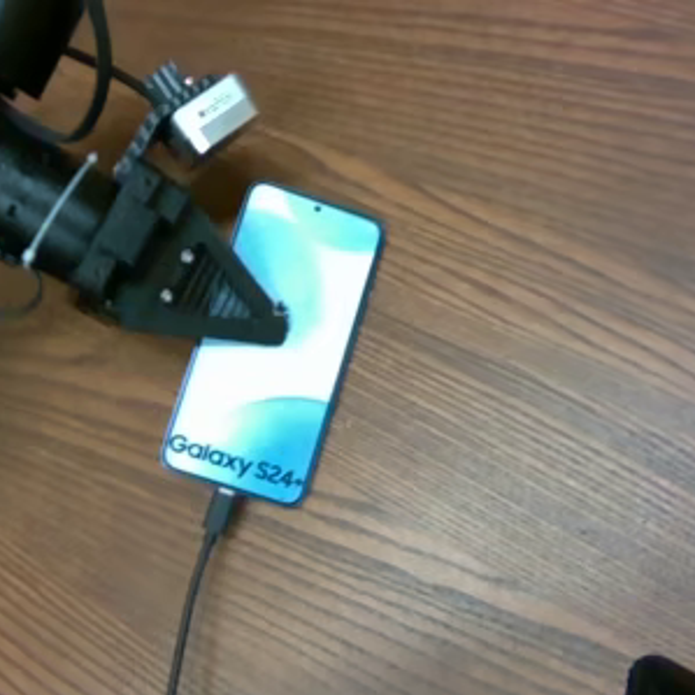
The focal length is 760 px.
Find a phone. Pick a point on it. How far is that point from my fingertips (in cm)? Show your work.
Where the fingertips would meet: pixel (257, 691), depth ~ 9.5 cm
Phone: pixel (256, 398), depth ~ 39.7 cm
Forward = object depth - fingertip depth = 39.7 - 9.5 = 30.2 cm
Right of the fingertips ~ -0.1 cm
Down from the fingertips ~ -4.3 cm
Distance = sqrt(forward**2 + right**2 + down**2) = sqrt(30.2**2 + (-0.1)**2 + (-4.3)**2) = 30.5 cm
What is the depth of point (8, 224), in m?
0.334
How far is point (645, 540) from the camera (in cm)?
34.3
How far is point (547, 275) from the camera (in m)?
0.378
